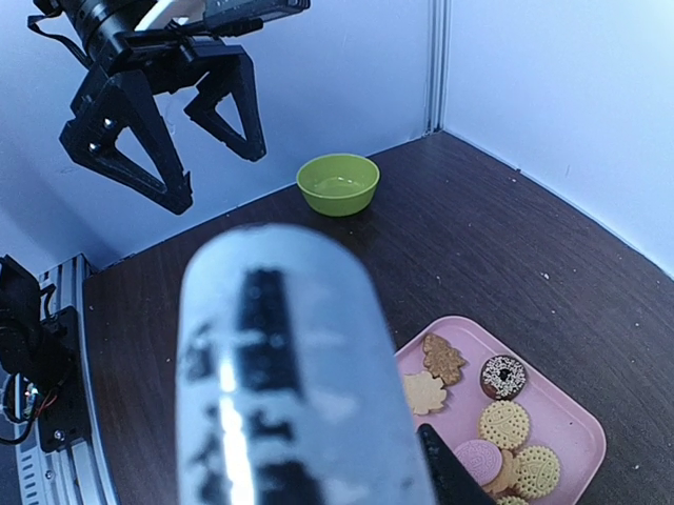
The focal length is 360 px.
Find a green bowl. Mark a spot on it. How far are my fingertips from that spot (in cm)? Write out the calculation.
Where the fingertips would meet: pixel (348, 440), depth: about 9.2 cm
Green bowl: pixel (338, 183), depth: about 52.5 cm
Forward = object depth - fingertip depth = 52.5 - 9.2 = 43.3 cm
Right of the fingertips: about -0.7 cm
Down from the fingertips: about -15.3 cm
Total distance = sqrt(forward^2 + right^2 + down^2) = sqrt(43.3^2 + (-0.7)^2 + (-15.3)^2) = 45.9 cm
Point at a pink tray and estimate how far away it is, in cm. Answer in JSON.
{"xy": [562, 426], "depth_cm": 25.9}
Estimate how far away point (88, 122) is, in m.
0.142
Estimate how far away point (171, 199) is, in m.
0.174
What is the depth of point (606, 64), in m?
0.362
